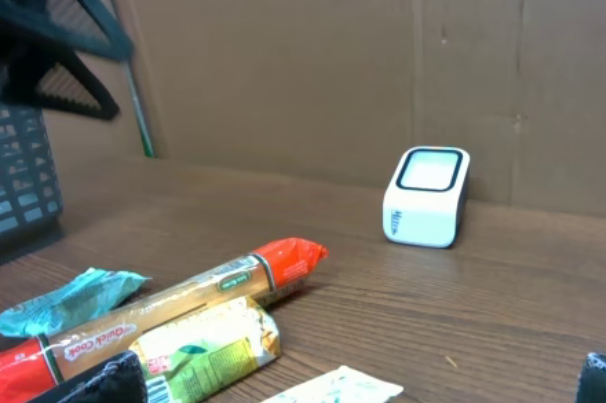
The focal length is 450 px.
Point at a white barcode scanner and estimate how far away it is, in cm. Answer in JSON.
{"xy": [424, 200], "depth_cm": 52.0}
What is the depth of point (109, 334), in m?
0.349
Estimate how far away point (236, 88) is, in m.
0.844
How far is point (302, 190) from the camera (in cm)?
74.9
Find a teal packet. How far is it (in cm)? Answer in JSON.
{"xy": [48, 314], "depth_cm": 40.9}
